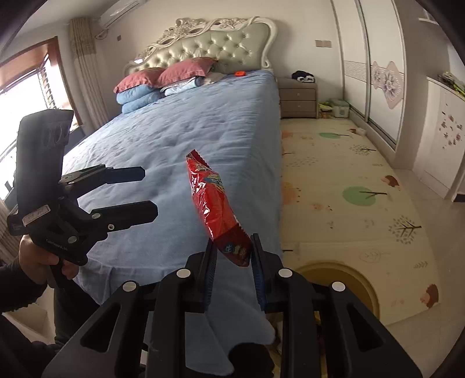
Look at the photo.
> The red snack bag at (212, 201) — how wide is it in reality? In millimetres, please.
Roughly 19 millimetres.
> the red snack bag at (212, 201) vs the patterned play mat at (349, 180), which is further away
The more distant is the patterned play mat.
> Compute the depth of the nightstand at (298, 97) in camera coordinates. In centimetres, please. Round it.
Its depth is about 152 centimetres.
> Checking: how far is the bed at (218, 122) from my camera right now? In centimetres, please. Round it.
Maybe 44 centimetres.
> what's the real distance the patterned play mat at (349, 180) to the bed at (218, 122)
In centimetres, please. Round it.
About 85 centimetres, straight-line.
